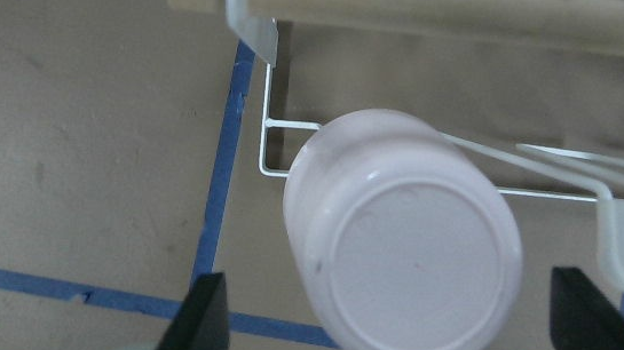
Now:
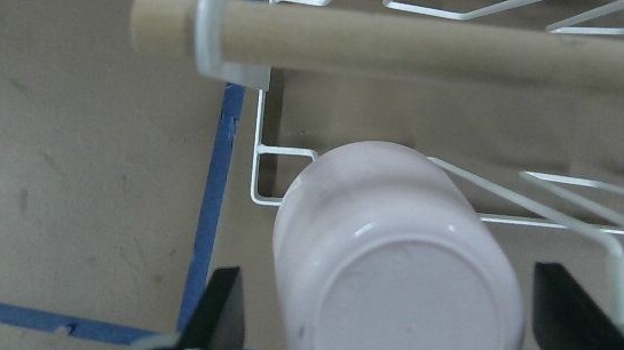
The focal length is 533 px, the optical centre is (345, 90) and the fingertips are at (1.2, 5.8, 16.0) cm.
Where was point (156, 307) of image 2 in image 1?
[168, 275]
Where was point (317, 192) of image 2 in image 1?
[329, 148]
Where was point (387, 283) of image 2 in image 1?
[397, 222]
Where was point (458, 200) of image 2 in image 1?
[460, 151]
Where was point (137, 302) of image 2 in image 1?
[150, 271]
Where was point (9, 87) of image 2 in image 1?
[25, 64]
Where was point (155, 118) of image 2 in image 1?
[166, 94]
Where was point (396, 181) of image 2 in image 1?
[403, 136]
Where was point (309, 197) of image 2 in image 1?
[322, 152]
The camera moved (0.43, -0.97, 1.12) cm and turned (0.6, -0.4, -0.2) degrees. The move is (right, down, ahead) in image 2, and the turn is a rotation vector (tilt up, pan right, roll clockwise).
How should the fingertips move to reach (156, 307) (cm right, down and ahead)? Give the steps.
In image 1: (168, 275)
Lens distortion: small
Without the rotation = (168, 275) rotated by (-0.6, 0.4, 0.2) degrees = (171, 280)
Parallax in y = 280 - 307 = -27 px
Pixels from centre = 280 - 90 = 190 px
Depth = (focal length * move down - pixels from centre * move ahead) / parallax = (533 * (-0.97) - 190 * 1.12) / (-27) = (-517.01 - 212.8) / (-27) = -729.81 / (-27) = 27.0 cm
Right of the camera = (x - centre x) * depth / focal length = (156 - 345) * 27.0 / 533 = -9.6 cm
Down from the camera = (y - centre y) * depth / focal length = (307 - 90) * 27.0 / 533 = 11.0 cm
From the fingertips = (right, down, depth) - fingertips = (-9.6, 11.0, 27.0) - (1.2, 5.8, 16.0) = (-10.8, 5.2, 11.0) cm
Would closing now pinch that exact spot? no
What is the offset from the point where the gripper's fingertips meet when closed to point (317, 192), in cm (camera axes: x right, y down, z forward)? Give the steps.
In image 1: (329, 148)
Lens distortion: small
Without the rotation = (329, 148) rotated by (-0.6, 0.4, 0.2) degrees = (332, 154)
Parallax in y = 154 - 192 = -38 px
Pixels from centre = 154 - 90 = 64 px
Depth = (focal length * move down - pixels from centre * move ahead) / parallax = (533 * (-0.97) - 64 * 1.12) / (-38) = (-517.01 - 71.68) / (-38) = -588.69 / (-38) = 15.5 cm
Right of the camera = (x - centre x) * depth / focal length = (317 - 345) * 15.5 / 533 = -0.8 cm
Down from the camera = (y - centre y) * depth / focal length = (192 - 90) * 15.5 / 533 = 3.0 cm
From the fingertips = (right, down, depth) - fingertips = (-0.8, 3.0, 15.5) - (1.2, 5.8, 16.0) = (-2.0, -2.8, -0.5) cm
Would closing now pinch that exact spot? no
